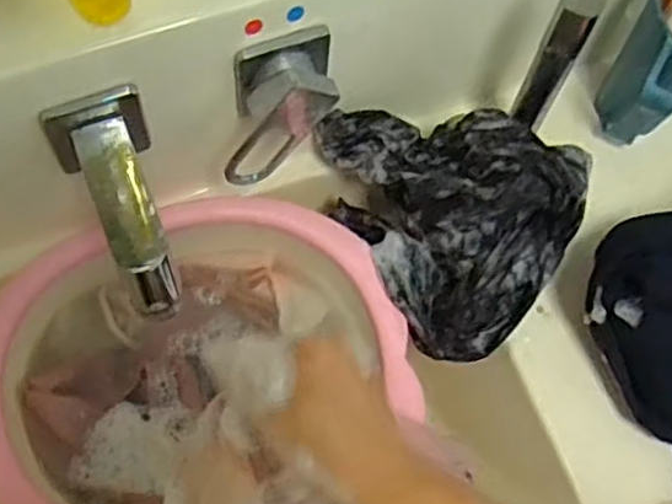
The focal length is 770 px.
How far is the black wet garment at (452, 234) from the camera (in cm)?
53.1
